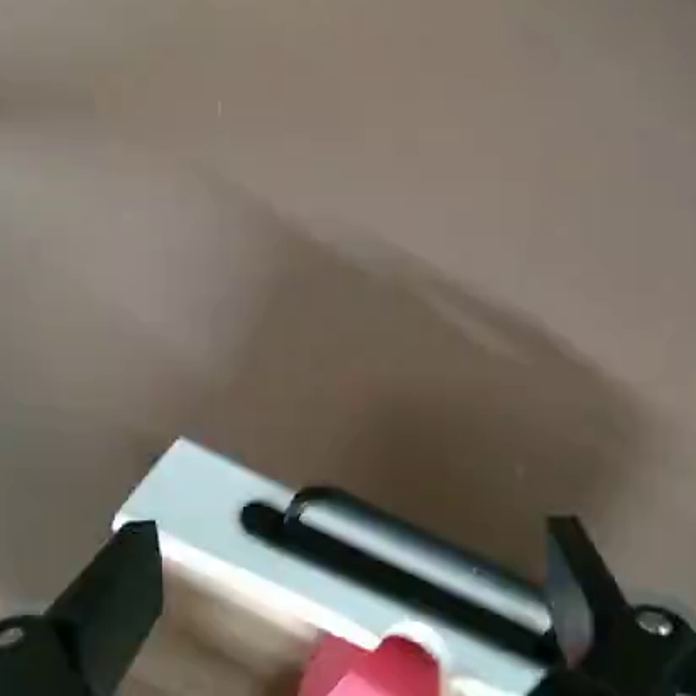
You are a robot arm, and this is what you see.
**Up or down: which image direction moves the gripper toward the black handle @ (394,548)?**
Down

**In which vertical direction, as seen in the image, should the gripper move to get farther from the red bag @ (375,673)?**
Up

